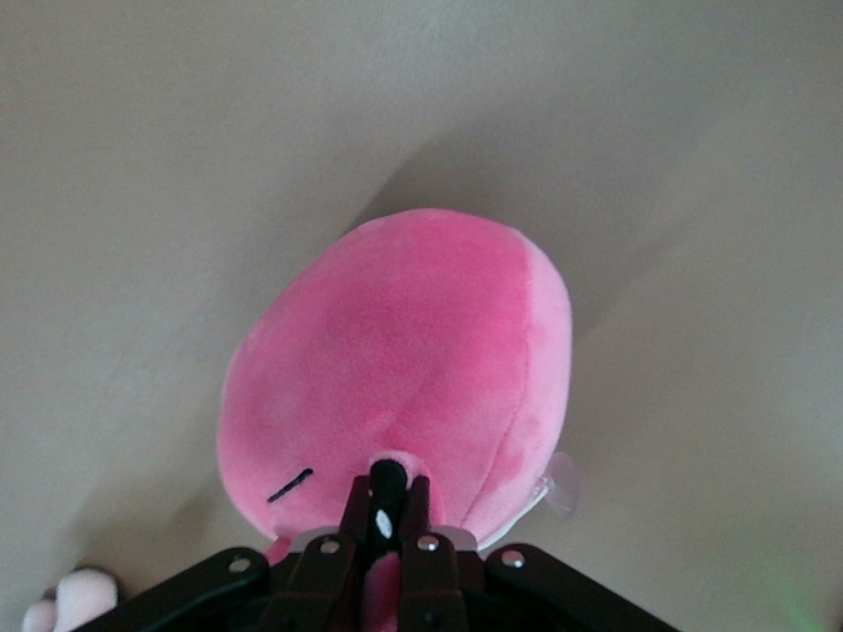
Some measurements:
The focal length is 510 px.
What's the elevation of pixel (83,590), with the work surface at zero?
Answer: Measured up from the work surface, pixel (83,590) is at 24 millimeters.
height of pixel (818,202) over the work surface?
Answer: Relative to the work surface, the height of pixel (818,202) is 0 millimeters.
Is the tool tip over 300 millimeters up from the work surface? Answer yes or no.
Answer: no
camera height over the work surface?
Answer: The camera is 293 millimeters above the work surface.
